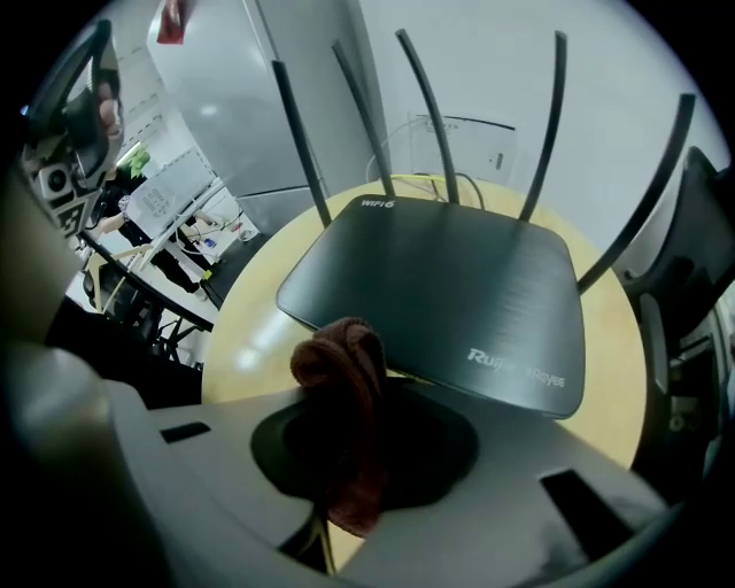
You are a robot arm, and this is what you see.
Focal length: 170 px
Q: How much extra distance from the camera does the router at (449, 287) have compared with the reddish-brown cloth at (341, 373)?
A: 4 centimeters
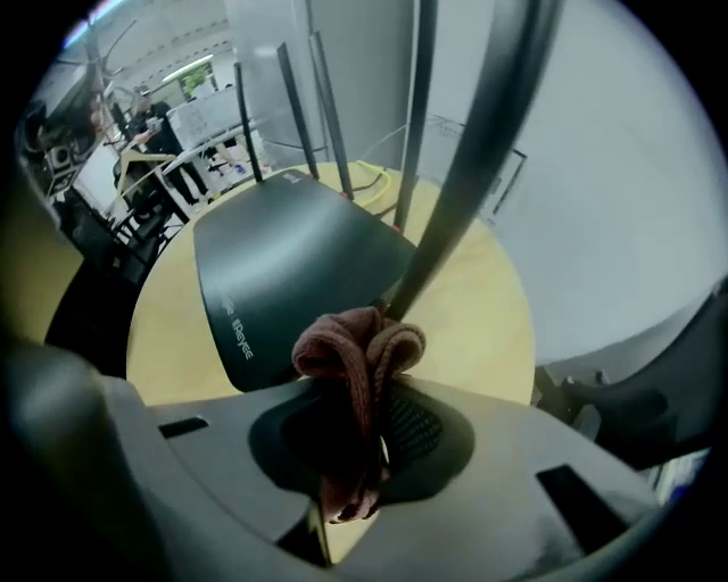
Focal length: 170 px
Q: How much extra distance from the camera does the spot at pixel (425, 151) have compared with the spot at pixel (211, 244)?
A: 32 centimeters
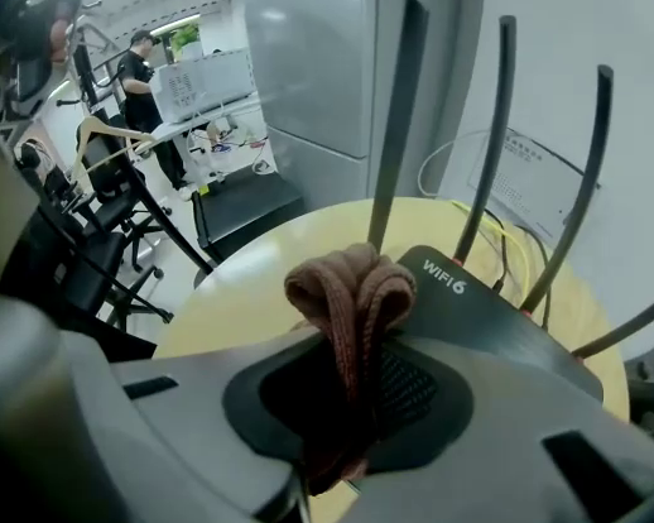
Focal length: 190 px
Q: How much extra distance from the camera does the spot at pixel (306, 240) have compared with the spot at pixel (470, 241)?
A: 11 centimeters
